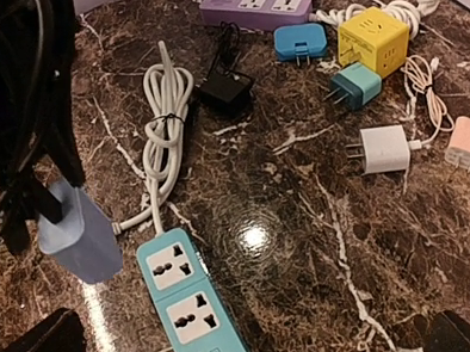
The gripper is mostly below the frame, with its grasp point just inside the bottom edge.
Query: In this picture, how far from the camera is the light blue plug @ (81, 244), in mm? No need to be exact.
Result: 178 mm.
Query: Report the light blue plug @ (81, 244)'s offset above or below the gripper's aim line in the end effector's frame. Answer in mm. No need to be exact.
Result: 37 mm down.
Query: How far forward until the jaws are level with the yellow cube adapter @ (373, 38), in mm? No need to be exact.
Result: 358 mm.
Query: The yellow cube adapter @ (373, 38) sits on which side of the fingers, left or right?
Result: Right.
